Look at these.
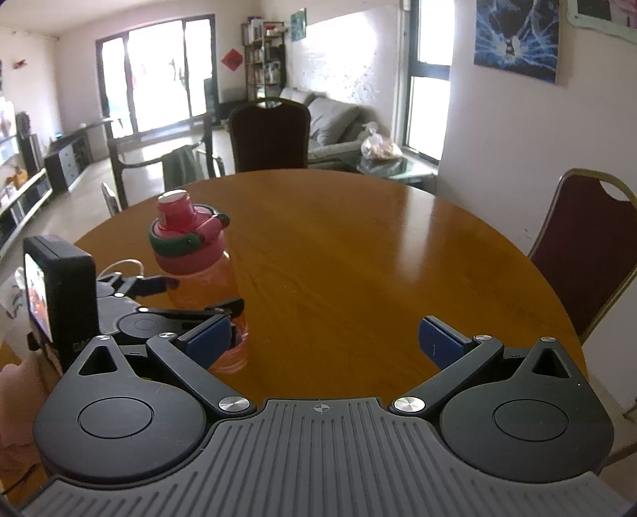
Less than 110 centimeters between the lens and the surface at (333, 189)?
Yes.
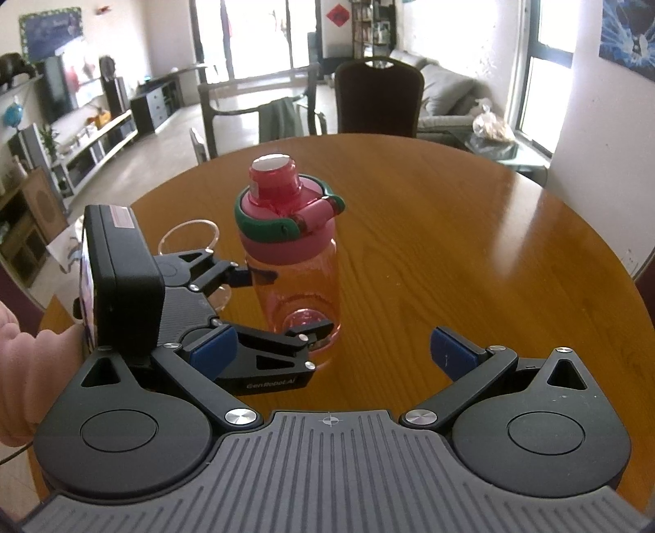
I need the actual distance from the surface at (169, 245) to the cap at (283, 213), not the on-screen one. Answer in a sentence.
As the crow flies, the surface at (169, 245) to the cap at (283, 213) is 35 centimeters.
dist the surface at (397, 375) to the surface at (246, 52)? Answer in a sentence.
A string stretched from the surface at (397, 375) to the surface at (246, 52) would measure 493 centimeters.
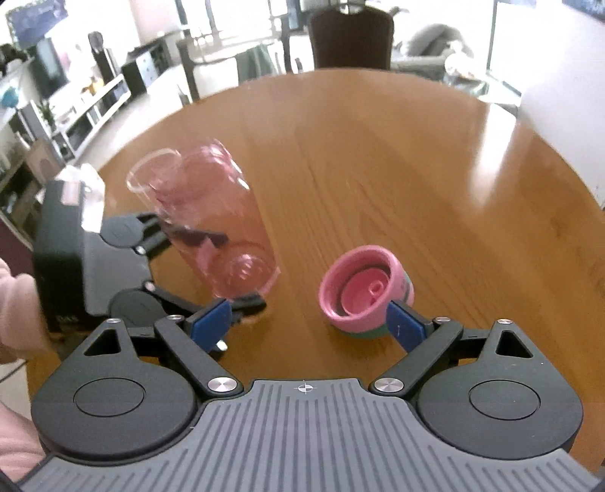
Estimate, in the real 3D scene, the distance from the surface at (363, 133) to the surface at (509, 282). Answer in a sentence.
The surface at (363, 133) and the surface at (509, 282) are 35 centimeters apart.
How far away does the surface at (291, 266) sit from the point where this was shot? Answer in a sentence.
From the lens, the surface at (291, 266) is about 31 centimeters away.
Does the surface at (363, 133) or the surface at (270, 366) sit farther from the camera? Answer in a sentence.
Between the surface at (363, 133) and the surface at (270, 366), the greater distance from the camera belongs to the surface at (363, 133).
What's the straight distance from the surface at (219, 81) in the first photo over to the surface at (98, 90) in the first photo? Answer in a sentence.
The direct distance between the surface at (219, 81) in the first photo and the surface at (98, 90) in the first photo works out to 208 centimeters.
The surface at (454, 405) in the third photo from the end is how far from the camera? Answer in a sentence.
Measured from the camera, the surface at (454, 405) in the third photo from the end is 6 centimeters away.
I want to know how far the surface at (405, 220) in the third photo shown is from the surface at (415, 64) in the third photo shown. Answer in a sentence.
The distance separating the surface at (405, 220) in the third photo shown and the surface at (415, 64) in the third photo shown is roughly 190 centimeters.
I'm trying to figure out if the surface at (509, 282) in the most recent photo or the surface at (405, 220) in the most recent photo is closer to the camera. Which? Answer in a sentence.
Of the surface at (509, 282) in the most recent photo and the surface at (405, 220) in the most recent photo, nearest the camera position is the surface at (509, 282) in the most recent photo.
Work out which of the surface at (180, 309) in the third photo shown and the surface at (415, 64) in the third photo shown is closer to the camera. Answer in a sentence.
Of the surface at (180, 309) in the third photo shown and the surface at (415, 64) in the third photo shown, the one in front from the camera's view is the surface at (180, 309) in the third photo shown.
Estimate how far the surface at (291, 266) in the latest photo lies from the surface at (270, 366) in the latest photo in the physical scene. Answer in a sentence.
The distance from the surface at (270, 366) in the latest photo to the surface at (291, 266) in the latest photo is 11 centimeters.
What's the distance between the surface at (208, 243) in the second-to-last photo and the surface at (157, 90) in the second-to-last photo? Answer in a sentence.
Measured point to point, the surface at (208, 243) in the second-to-last photo and the surface at (157, 90) in the second-to-last photo are 444 centimeters apart.
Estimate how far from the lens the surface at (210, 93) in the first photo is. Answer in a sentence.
The camera sees the surface at (210, 93) in the first photo at a depth of 391 centimeters.
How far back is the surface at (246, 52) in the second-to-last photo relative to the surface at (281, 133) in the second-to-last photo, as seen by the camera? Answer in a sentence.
Relative to the surface at (281, 133) in the second-to-last photo, the surface at (246, 52) in the second-to-last photo is further back by 262 centimeters.
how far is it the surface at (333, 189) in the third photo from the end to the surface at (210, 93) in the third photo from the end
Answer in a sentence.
A string stretched from the surface at (333, 189) in the third photo from the end to the surface at (210, 93) in the third photo from the end would measure 437 centimeters.
